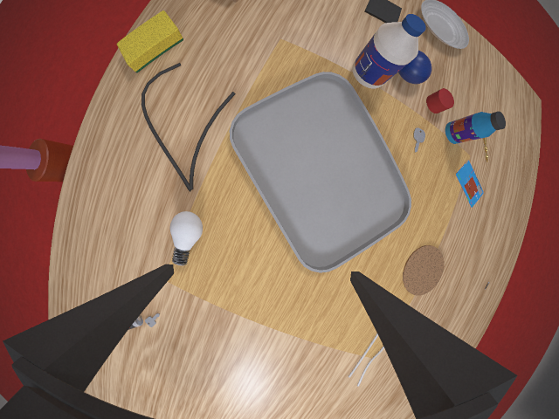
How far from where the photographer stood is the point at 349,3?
367 mm

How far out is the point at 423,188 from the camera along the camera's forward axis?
1.320ft

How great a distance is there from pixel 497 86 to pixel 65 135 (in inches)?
82.34

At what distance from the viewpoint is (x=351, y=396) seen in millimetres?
431

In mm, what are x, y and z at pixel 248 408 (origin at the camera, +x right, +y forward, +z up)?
(-68, 418, -435)

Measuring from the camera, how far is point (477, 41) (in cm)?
38.8

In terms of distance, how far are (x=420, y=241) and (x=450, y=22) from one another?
0.528 metres

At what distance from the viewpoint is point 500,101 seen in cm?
40.3

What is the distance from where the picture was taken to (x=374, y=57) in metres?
0.298

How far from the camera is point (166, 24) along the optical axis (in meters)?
0.315

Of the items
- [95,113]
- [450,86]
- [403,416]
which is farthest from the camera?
[403,416]

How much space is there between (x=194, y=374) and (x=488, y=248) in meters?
0.697

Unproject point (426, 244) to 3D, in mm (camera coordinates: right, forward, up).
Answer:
(278, 411, -67)

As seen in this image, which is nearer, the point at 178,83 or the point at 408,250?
the point at 178,83

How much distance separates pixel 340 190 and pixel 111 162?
39.8 centimetres

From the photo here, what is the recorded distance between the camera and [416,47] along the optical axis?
0.830 ft

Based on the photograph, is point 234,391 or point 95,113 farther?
point 234,391
